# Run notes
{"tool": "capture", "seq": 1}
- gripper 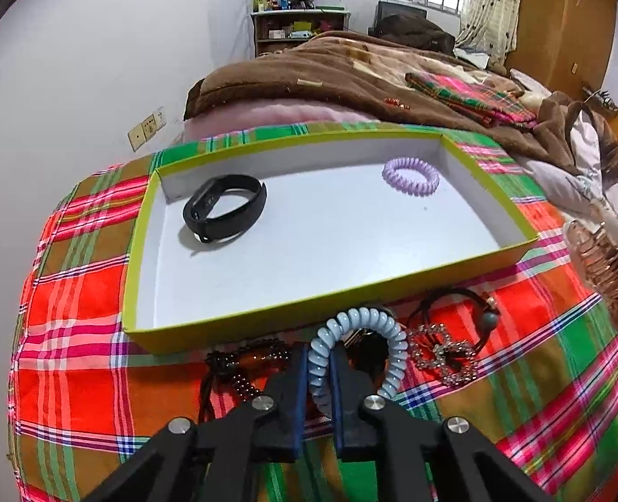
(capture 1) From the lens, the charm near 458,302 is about 16 cm away.
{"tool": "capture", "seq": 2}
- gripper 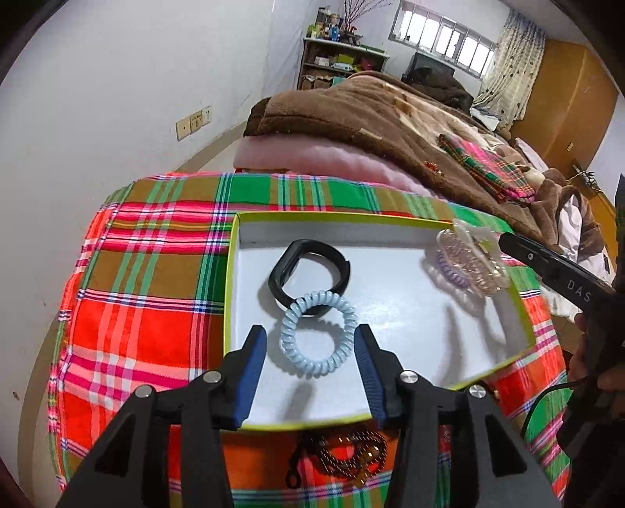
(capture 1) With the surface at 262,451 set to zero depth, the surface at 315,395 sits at 4 cm.
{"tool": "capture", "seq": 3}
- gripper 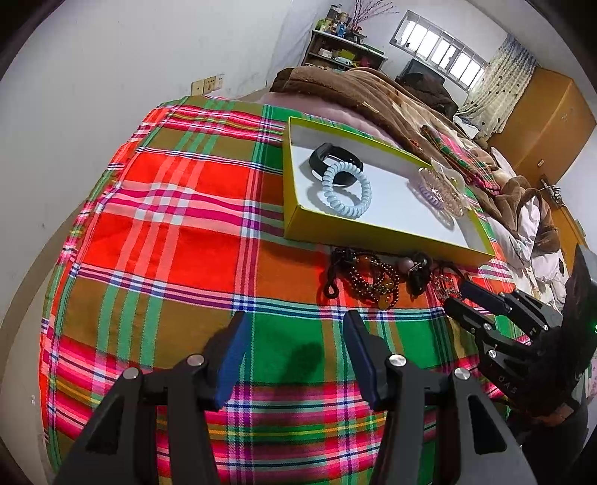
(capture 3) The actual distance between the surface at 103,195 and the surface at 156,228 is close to 7 cm.
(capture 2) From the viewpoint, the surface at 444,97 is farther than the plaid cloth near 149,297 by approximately 127 cm.
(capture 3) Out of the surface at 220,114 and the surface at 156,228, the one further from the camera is the surface at 220,114.
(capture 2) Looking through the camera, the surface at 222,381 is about 7 cm away.
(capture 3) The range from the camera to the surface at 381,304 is 17 cm.
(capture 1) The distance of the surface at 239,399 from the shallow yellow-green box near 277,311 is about 5 cm.
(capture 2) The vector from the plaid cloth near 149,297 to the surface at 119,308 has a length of 3 cm.
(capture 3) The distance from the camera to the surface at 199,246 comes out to 14 cm.
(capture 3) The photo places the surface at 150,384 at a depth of 6 cm.
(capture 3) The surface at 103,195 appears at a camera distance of 14 cm.
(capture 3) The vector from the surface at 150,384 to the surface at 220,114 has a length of 30 cm.
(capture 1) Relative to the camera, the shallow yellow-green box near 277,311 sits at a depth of 12 cm.
